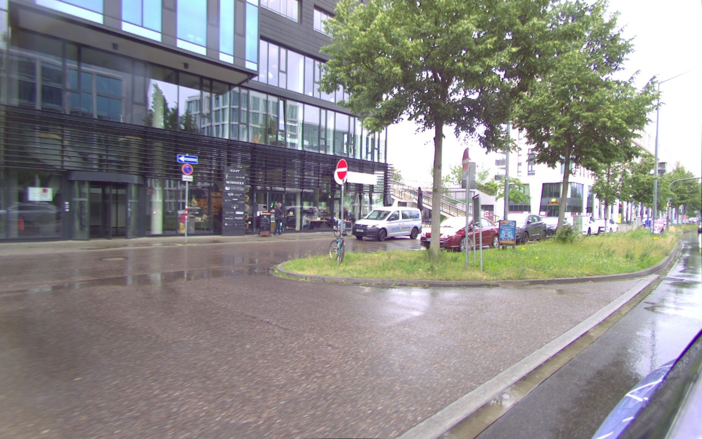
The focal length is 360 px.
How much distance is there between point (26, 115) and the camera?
14.1m

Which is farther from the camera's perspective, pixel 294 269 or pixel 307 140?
pixel 307 140

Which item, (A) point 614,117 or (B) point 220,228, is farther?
(B) point 220,228

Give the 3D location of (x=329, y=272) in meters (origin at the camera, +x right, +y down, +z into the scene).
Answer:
(-0.38, 1.28, 8.41)

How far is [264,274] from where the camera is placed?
28.9 feet

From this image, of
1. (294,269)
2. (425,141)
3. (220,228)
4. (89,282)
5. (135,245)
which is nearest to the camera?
(89,282)

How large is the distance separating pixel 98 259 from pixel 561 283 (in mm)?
12152

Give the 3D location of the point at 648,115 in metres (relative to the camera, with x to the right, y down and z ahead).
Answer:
(13.39, -4.24, 16.06)

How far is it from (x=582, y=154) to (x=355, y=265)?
45.2 ft

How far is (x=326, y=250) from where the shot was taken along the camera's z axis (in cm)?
1194

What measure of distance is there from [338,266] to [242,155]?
12.6 meters

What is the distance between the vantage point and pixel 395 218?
19.7m

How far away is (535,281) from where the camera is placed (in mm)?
7928

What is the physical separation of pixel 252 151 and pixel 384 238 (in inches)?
347

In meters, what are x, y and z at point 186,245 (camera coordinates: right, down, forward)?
(-6.34, 1.16, 14.42)

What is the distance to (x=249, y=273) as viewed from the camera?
895 centimetres

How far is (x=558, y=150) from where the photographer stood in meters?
17.4

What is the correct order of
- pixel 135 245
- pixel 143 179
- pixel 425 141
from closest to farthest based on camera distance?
pixel 425 141, pixel 135 245, pixel 143 179

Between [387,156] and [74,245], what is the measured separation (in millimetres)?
20832

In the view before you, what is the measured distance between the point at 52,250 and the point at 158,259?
4.37m

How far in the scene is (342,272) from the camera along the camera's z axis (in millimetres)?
8535

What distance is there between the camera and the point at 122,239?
15841 millimetres

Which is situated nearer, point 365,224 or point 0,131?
point 0,131
